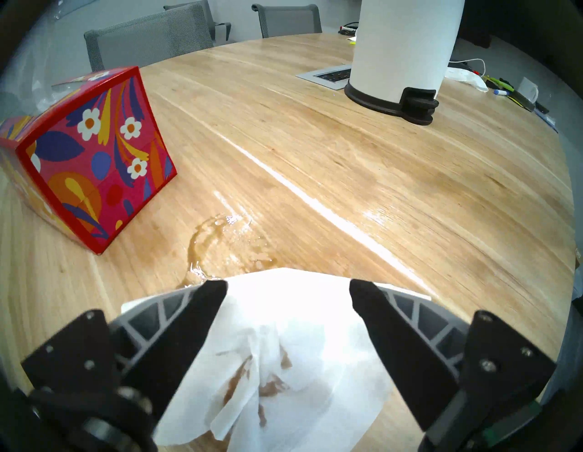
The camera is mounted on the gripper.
Let me know how far beyond the spot at (249, 248) the spot at (374, 149) sits along the viewing direction.
A. 10.3 cm
B. 20.6 cm
Answer:
A
How much farther off is the spot at (161, 39) than the spot at (131, 334)?
A. 89.9 cm
B. 57.4 cm
Answer:
B
I'd like the distance from the camera to the spot at (335, 310).
A. 8.3 cm
B. 15.1 cm
C. 2.5 cm
D. 4.6 cm
Answer:
B
Out of the spot at (411, 353) and the spot at (121, 192), which one is the farther away?
A. the spot at (121, 192)
B. the spot at (411, 353)
Answer:
A
Kindly provide the distance between the spot at (131, 334) and the spot at (374, 149).
A. 31.3 cm
B. 13.2 cm
C. 20.3 cm
D. 48.0 cm
Answer:
A
